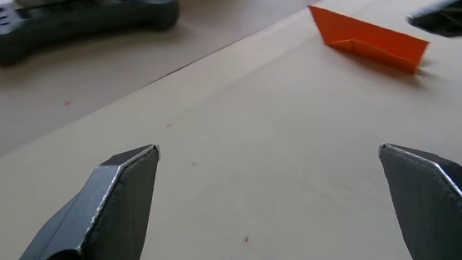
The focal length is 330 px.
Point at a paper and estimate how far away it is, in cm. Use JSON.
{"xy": [400, 51], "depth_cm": 33.4}
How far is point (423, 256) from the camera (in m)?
0.08
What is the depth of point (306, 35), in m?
0.41
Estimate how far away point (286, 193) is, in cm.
22.0
